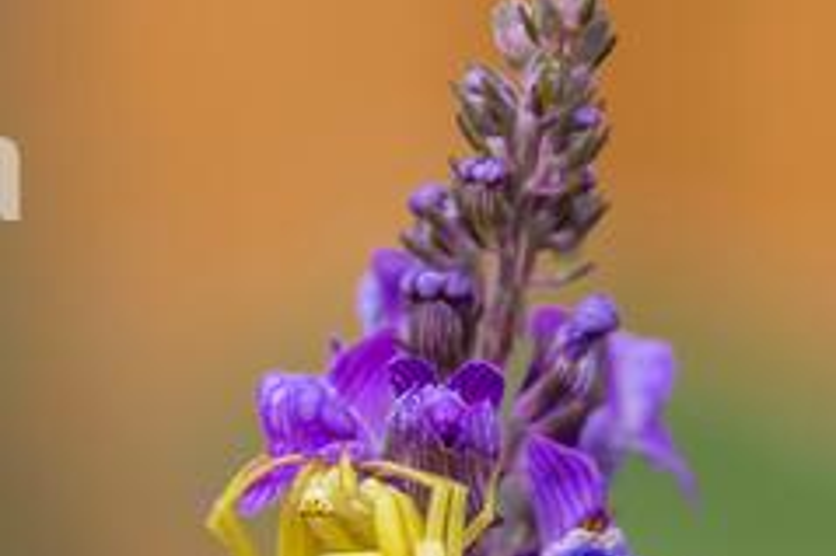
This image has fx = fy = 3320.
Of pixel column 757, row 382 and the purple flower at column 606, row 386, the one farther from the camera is pixel column 757, row 382.
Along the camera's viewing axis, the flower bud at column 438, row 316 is 139 mm out.
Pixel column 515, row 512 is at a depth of 144 mm.
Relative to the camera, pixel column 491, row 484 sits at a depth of 140 mm.
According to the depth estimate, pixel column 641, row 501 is 177 mm from the camera.
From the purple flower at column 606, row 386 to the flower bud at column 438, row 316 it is 11 mm.
